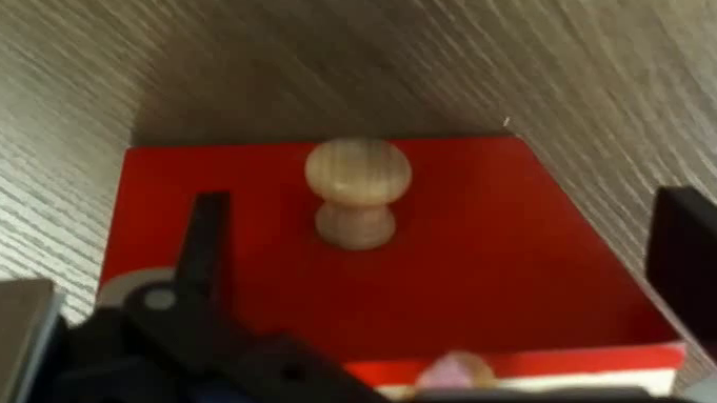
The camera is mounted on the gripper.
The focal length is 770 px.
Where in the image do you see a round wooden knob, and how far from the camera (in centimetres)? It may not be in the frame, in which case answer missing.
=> (358,186), 18 cm
